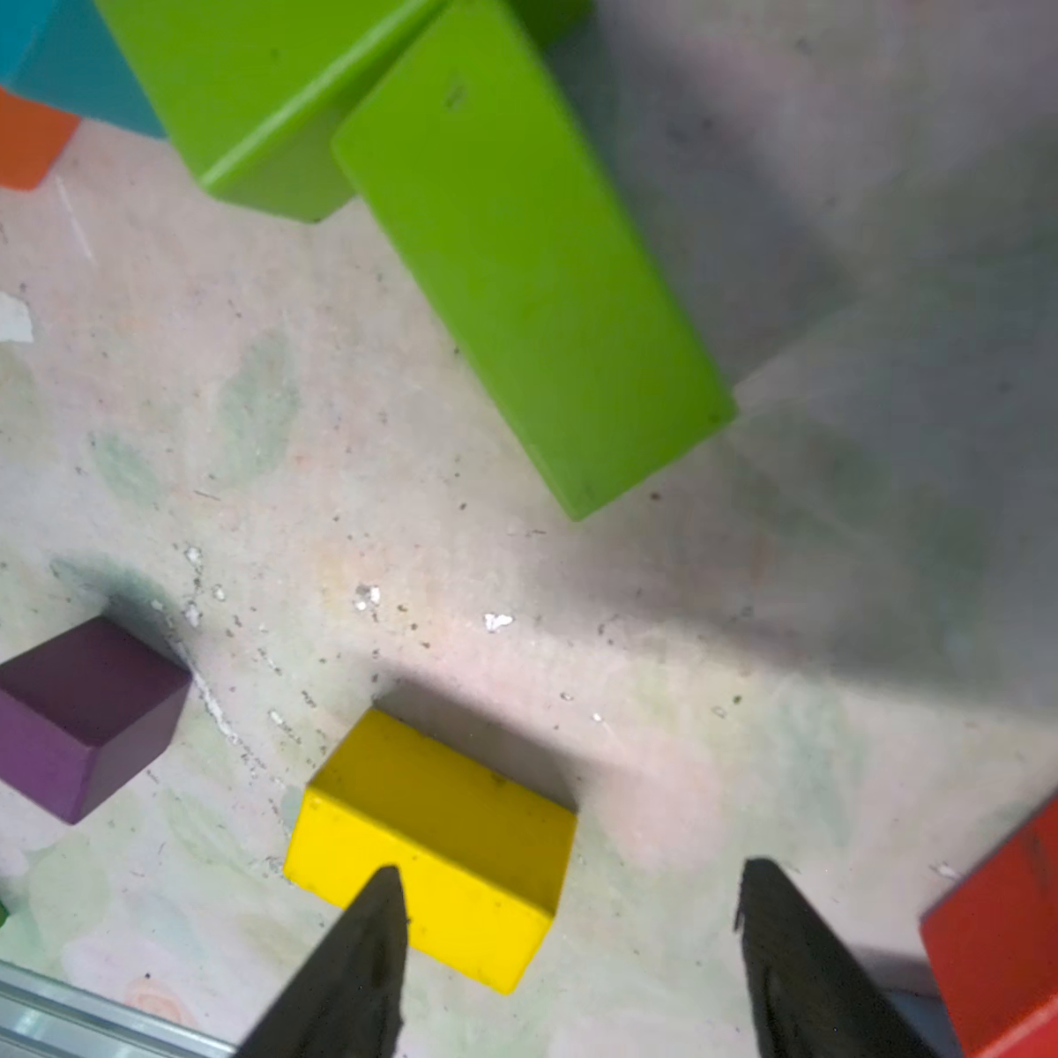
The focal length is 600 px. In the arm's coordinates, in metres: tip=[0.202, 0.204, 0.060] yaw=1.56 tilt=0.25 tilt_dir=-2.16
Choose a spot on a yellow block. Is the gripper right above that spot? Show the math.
Yellow block: at (408, 806)
Where the gripper would land: (601, 710)
Gap right in the picture ≈ -0.039 m
Gap up in the picture ≈ -0.014 m
Picture right, in the arm's axes = (cos(yaw), sin(yaw)) = (cos(1.56), sin(1.56)) = (0.011, 1.000)
Picture up, in the arm's axes = (-sin(yaw), cos(yaw)) = (-1.000, 0.011)
Move = gap right × picture right + gap up × picture up = -0.039 × (0.011, 1.000) + (-0.014) × (-1.000, 0.011) = (0.014, -0.039) m
New position = tip + move = (0.202, 0.204) + (0.014, -0.039) = (0.216, 0.165) m
Distance to move = √(0.014² + (-0.039)²) = 0.041 m
Lined up (within 0.02 m)? 0.041 ≥ 0.02, so no
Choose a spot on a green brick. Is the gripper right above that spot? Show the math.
Green brick: at (473, 170)
Where the gripper would land: (601, 710)
Gap right in the picture ≈ -0.015 m
Gap up in the picture ≈ 0.097 m
Picture right, in the arm's axes = (cos(yaw), sin(yaw)) = (cos(1.56), sin(1.56)) = (0.011, 1.000)
Picture up, in the arm's axes = (-sin(yaw), cos(yaw)) = (-1.000, 0.011)
Move = gap right × picture right + gap up × picture up = -0.015 × (0.011, 1.000) + 0.097 × (-1.000, 0.011) = (-0.097, -0.014) m
New position = tip + move = (0.202, 0.204) + (-0.097, -0.014) = (0.105, 0.190) m
Distance to move = √((-0.097)² + (-0.014)²) = 0.098 m
Lined up (within 0.02 m)? 0.098 ≥ 0.02, so no
